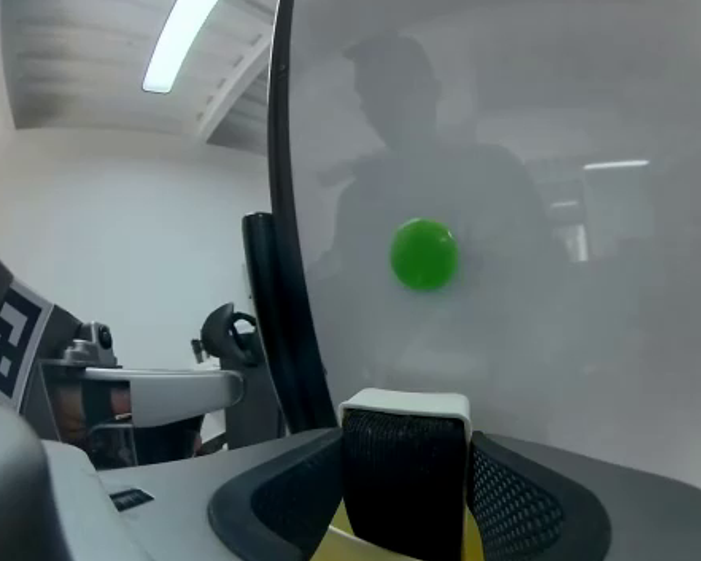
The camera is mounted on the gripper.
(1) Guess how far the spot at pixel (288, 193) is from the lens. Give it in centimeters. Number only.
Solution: 15.1
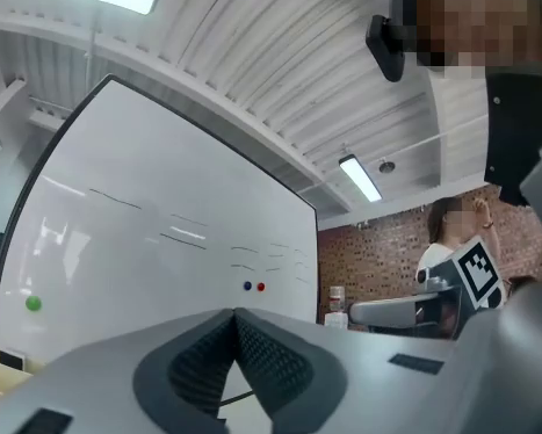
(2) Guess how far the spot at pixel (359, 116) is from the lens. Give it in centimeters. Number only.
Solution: 196.1
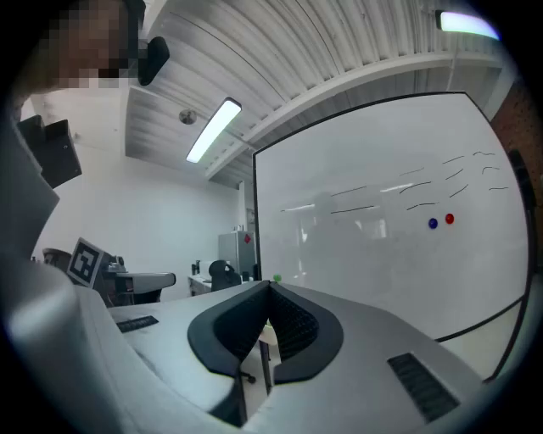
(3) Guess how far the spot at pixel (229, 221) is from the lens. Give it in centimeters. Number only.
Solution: 317.2
